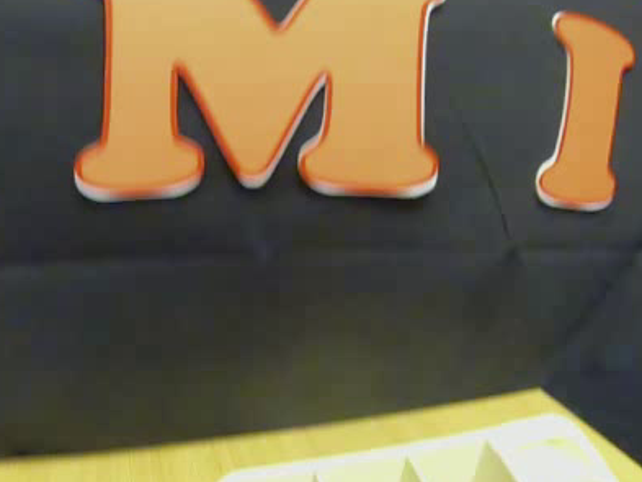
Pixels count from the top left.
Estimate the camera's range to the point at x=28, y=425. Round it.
about 0.53 meters

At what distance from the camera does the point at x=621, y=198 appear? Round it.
about 0.68 meters

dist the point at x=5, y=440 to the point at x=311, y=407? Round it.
about 0.41 meters

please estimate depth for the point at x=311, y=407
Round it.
about 0.66 meters

